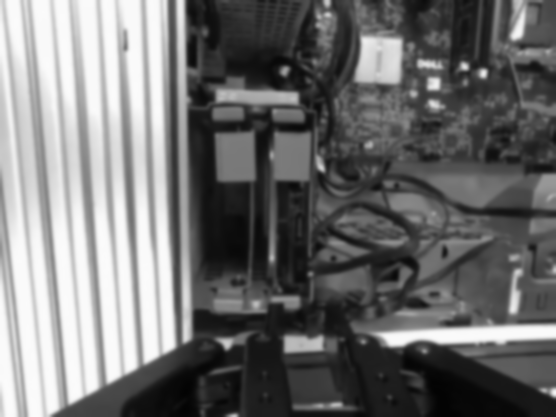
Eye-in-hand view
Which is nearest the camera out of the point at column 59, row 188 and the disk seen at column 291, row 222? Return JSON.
{"result": "disk seen at column 291, row 222"}
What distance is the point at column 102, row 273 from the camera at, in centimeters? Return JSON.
{"result_cm": 33.2}
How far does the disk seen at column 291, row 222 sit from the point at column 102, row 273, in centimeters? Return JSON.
{"result_cm": 23.1}
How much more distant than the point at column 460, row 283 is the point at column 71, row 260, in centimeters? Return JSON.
{"result_cm": 6.3}
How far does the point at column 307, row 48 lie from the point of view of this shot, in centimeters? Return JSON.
{"result_cm": 30.2}
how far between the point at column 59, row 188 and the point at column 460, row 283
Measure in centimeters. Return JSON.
{"result_cm": 35.8}
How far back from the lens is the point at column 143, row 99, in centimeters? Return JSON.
{"result_cm": 32.3}
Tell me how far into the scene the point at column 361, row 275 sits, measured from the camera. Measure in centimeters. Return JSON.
{"result_cm": 25.9}
